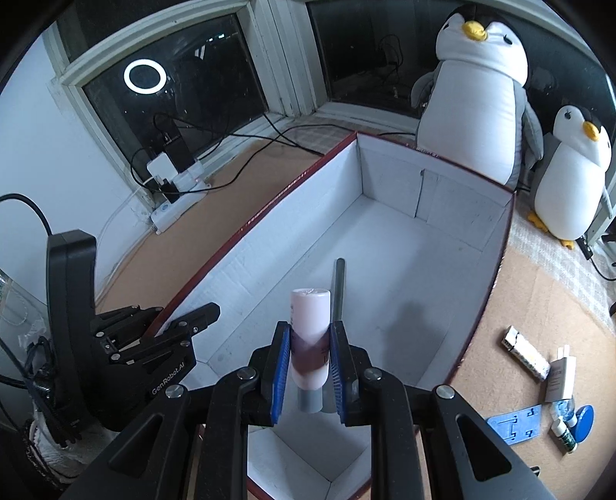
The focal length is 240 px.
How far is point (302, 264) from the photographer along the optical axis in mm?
279

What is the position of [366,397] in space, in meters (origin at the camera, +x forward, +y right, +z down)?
(0.069, 0.019, 0.043)

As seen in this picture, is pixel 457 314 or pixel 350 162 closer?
pixel 457 314

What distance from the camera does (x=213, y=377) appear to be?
21.8cm

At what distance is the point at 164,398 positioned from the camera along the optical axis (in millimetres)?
57

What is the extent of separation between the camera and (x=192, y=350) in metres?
0.142

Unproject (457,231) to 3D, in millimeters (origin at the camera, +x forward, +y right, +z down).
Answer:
(249, 182, -44)

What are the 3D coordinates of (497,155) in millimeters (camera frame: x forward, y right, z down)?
(214, 250, -148)

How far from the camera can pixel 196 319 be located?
178 millimetres

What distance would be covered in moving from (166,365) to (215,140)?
52.2cm

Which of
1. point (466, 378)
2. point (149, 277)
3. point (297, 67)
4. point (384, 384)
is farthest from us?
point (297, 67)

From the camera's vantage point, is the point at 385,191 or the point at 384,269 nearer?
the point at 384,269

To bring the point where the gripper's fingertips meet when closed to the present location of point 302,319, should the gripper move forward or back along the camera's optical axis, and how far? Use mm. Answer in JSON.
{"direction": "back", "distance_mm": 22}

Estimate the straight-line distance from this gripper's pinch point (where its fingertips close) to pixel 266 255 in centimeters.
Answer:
11.5

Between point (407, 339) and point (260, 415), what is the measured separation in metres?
0.189

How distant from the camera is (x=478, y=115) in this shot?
0.638 ft

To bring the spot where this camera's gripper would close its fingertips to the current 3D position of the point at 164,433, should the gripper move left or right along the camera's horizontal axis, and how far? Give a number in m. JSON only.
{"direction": "left", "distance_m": 0.040}

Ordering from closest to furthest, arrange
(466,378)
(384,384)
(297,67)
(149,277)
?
(384,384) → (466,378) → (149,277) → (297,67)

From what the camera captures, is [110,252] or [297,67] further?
[297,67]

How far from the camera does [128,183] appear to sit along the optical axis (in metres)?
0.322

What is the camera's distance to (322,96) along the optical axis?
1.590 ft

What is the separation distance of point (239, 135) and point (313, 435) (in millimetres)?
584

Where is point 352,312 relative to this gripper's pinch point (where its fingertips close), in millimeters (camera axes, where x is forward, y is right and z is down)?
(109, 44, 10)

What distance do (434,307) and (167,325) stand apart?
0.253 meters

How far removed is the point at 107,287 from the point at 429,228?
0.565 metres

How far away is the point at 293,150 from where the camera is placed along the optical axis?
42.9 cm

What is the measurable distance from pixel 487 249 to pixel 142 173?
0.548 metres
